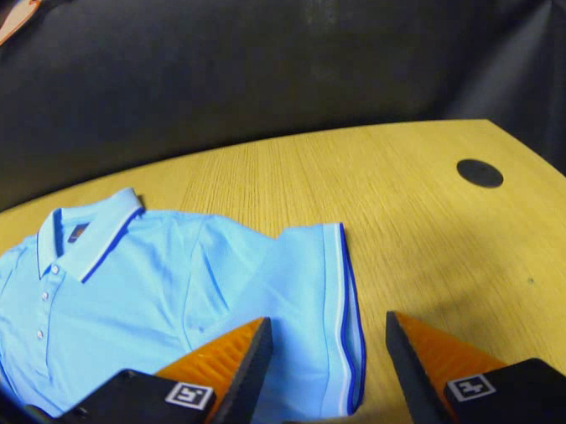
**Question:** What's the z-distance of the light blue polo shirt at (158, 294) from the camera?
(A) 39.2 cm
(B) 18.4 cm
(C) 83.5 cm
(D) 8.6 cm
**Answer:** B

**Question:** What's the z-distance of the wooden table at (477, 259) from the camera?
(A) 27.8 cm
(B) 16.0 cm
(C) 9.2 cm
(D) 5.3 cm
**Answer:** B

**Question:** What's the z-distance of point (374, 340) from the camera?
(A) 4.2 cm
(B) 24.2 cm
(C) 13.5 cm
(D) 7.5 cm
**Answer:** C

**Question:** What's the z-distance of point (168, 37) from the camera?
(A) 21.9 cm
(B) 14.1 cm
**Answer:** A

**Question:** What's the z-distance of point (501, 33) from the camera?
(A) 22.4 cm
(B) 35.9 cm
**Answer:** A

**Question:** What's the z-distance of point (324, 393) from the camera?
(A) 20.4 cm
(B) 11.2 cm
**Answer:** B

